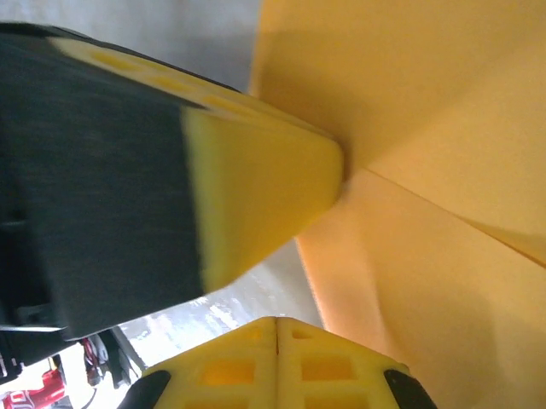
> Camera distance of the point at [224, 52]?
Approximately 10.4 centimetres.
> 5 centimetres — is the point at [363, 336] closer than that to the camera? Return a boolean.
false
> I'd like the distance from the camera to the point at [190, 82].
Its depth is about 7.6 centimetres.
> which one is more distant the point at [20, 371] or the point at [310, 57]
The point at [20, 371], I'd say.
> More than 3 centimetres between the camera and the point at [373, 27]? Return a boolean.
true
